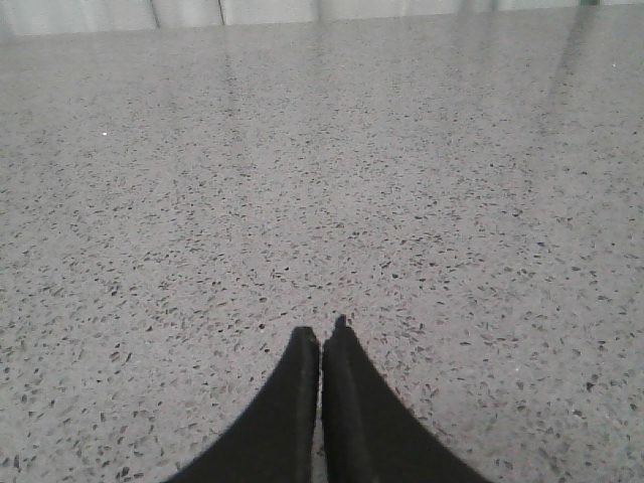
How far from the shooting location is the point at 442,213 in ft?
0.771

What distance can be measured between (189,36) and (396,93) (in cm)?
26.8

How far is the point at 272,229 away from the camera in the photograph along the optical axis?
231 millimetres

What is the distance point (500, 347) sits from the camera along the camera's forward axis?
16.9 centimetres

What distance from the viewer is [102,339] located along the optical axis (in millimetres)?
180

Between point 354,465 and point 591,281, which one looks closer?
point 354,465

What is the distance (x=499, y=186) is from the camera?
25.3 centimetres

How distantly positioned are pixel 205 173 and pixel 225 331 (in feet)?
0.405

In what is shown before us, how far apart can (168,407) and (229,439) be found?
0.097m

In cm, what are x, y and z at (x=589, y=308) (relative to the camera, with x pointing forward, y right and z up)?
(18.2, 9.7, -3.1)

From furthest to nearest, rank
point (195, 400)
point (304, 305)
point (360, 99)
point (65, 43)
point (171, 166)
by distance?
point (65, 43) → point (360, 99) → point (171, 166) → point (304, 305) → point (195, 400)

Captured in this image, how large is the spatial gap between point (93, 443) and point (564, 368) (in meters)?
0.147

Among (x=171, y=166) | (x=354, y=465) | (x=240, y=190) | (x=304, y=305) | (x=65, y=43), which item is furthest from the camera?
(x=65, y=43)

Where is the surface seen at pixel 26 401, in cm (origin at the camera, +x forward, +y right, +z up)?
(16.0, -9.4, -5.8)

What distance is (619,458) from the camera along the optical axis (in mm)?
136

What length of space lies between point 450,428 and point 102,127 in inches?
11.67

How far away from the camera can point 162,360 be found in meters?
0.171

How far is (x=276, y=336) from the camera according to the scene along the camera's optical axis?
17.7cm

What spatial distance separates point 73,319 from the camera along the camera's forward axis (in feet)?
0.619

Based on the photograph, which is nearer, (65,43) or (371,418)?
(371,418)

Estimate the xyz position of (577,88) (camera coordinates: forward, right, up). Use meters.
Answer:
(0.360, 0.183, 0.096)

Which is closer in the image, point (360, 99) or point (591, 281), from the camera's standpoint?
point (591, 281)

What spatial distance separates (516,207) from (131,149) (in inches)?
8.90
